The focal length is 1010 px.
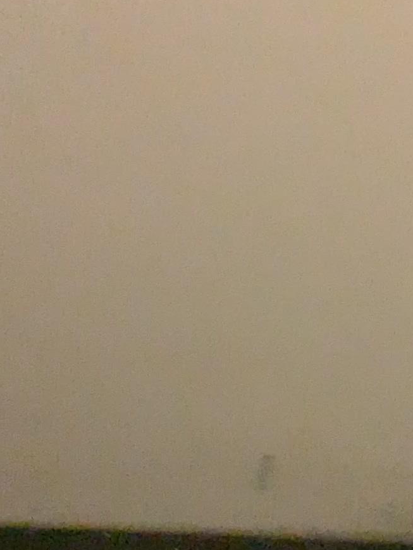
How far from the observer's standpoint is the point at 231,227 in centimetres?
98

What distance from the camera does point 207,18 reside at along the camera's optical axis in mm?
825

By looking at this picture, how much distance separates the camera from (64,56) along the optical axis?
0.86 m

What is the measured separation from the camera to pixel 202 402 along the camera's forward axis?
117 cm

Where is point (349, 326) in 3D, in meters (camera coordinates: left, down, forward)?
(-0.15, 0.06, 1.07)

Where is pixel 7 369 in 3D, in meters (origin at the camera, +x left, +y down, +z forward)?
(0.22, 0.11, 1.14)

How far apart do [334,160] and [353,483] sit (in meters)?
0.51

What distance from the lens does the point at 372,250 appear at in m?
0.99

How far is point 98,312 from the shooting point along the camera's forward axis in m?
1.07

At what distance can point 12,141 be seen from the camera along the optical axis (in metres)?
0.92

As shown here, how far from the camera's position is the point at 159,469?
1262mm

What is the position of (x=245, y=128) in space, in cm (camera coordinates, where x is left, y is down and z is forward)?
(-3, -13, 90)

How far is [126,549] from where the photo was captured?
1330 millimetres
